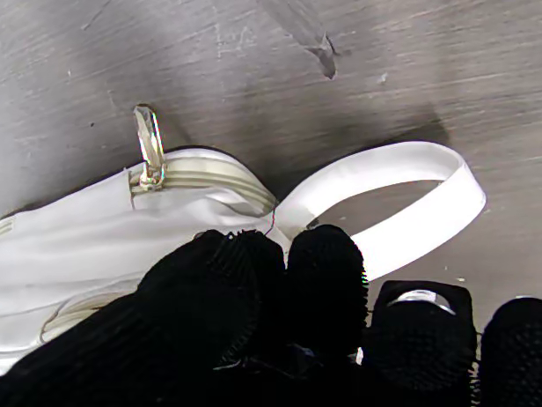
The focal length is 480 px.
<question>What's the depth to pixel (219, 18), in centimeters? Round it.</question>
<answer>about 18 cm</answer>
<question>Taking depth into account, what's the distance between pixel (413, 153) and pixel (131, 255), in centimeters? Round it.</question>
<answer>about 14 cm</answer>
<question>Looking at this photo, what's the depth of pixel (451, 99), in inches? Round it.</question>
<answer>about 7 in</answer>
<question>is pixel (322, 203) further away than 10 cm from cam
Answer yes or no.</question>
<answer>yes</answer>
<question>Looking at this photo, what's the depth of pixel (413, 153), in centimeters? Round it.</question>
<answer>about 19 cm</answer>
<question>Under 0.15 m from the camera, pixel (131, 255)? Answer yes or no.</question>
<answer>no</answer>
